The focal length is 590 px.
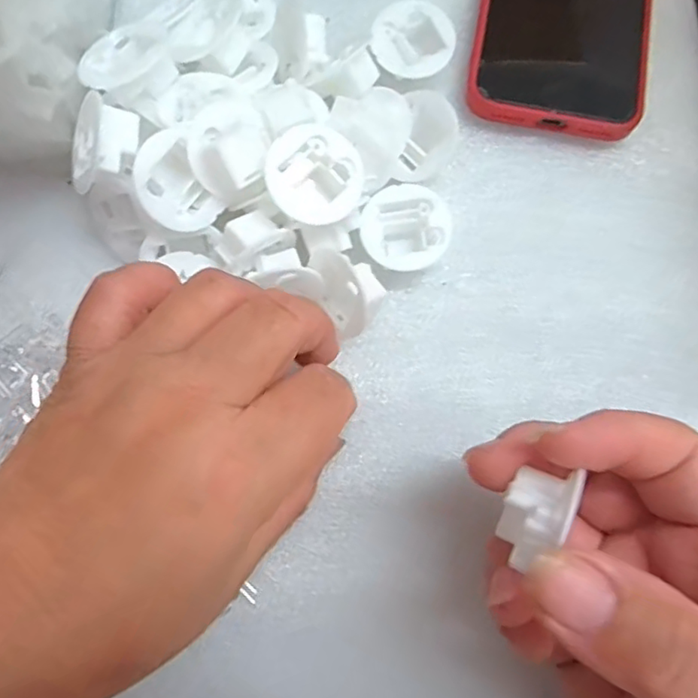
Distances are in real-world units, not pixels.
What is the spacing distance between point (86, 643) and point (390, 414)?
0.12m

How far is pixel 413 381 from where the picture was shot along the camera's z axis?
22.1 cm

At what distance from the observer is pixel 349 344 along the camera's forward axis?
0.22 m

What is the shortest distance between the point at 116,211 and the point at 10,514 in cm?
11.7

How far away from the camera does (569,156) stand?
0.785 ft

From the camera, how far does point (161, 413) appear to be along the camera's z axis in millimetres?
147

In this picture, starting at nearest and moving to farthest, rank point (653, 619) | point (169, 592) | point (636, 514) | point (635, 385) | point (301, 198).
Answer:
point (653, 619)
point (169, 592)
point (636, 514)
point (301, 198)
point (635, 385)

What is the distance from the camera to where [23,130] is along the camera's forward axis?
0.20 m

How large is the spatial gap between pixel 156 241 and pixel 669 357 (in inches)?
7.62

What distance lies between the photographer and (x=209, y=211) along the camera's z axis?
0.682 ft

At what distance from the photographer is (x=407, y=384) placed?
0.22 m

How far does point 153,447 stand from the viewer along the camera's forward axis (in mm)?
143

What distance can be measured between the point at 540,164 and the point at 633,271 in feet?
0.19

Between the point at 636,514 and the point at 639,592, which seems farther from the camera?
the point at 636,514

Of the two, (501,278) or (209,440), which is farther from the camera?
(501,278)

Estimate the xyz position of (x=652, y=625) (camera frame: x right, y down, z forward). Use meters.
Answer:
(0.061, 0.056, 0.120)

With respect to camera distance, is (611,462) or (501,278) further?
(501,278)

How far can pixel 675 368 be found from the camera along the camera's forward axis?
0.22m

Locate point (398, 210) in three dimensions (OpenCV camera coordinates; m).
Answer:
(0.018, -0.052, 0.220)

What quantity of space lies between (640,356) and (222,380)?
0.16 meters

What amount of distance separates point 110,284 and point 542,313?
6.06 inches

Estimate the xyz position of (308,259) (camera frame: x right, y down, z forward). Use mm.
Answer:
(-15, -33, 214)

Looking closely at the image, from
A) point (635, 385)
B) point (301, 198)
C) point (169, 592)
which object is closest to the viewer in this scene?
point (169, 592)
